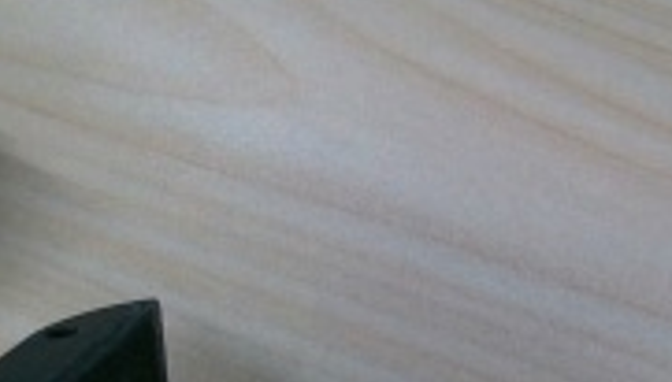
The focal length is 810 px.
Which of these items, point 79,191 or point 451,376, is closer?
point 451,376

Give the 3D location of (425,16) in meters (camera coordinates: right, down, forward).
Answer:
(0.015, -0.028, 0.134)

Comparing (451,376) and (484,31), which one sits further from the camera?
(484,31)

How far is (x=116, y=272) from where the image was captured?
0.383 feet

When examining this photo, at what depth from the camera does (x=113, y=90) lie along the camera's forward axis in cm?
13.4

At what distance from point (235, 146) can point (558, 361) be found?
57 mm

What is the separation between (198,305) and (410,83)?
1.82 inches

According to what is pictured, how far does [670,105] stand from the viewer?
0.12 meters

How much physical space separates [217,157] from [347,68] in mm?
25

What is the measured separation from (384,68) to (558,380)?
5.7 cm

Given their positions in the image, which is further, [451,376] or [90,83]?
[90,83]

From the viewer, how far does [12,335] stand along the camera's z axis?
4.47 inches

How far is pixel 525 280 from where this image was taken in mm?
106

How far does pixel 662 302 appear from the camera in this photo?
0.10m

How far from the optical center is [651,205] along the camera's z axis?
0.11 m

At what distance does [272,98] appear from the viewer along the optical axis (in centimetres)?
12.9

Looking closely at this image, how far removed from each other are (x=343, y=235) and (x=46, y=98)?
0.05 meters

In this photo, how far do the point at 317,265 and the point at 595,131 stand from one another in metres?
0.04

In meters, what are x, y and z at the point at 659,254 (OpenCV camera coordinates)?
(0.044, 0.008, 0.105)

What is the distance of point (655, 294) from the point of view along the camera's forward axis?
0.10 m

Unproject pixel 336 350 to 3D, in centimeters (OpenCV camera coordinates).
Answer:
(0.0, 2.1, 10.5)
